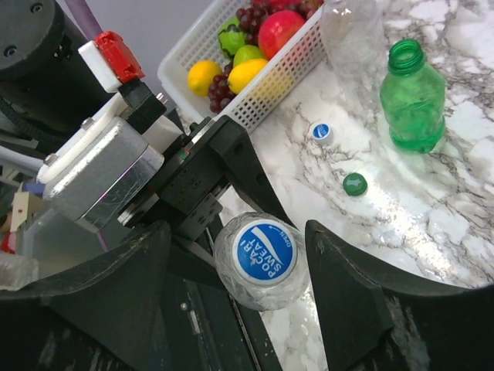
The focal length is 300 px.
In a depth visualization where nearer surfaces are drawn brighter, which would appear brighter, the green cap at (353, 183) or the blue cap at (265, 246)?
the blue cap

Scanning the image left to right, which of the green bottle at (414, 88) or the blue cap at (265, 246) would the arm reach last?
the green bottle

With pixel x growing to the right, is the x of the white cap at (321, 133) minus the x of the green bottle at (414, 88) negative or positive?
negative

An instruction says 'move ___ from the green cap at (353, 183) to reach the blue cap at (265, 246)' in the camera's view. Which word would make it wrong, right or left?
right

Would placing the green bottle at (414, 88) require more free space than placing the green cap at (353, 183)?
yes

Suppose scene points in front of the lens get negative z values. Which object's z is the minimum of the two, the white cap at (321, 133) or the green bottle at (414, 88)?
the white cap

